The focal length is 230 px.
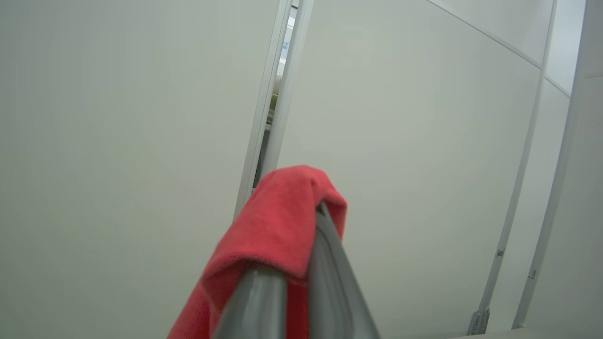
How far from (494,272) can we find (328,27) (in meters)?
1.131

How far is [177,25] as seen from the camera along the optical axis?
1.505 feet

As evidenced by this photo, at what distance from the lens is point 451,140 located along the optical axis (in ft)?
2.570

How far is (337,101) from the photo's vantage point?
0.613 m

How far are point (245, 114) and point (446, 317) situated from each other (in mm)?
1144

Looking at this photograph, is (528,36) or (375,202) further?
(528,36)

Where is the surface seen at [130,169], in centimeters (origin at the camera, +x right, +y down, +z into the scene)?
(-34.9, 0.4, 46.7)

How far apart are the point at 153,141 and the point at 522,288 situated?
1.477 m

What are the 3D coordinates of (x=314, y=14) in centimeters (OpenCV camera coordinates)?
(3.5, -37.3, 55.3)

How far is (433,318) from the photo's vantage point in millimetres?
909

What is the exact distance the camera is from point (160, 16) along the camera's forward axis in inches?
17.53

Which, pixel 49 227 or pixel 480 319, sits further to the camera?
pixel 480 319

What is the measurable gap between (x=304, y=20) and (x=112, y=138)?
1.620ft

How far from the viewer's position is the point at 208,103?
504 mm

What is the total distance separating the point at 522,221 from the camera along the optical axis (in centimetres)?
90.5

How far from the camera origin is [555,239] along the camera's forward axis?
84.4 centimetres

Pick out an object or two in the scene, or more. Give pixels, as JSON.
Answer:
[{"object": "clothing", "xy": [268, 236]}]

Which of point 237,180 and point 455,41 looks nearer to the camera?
point 237,180
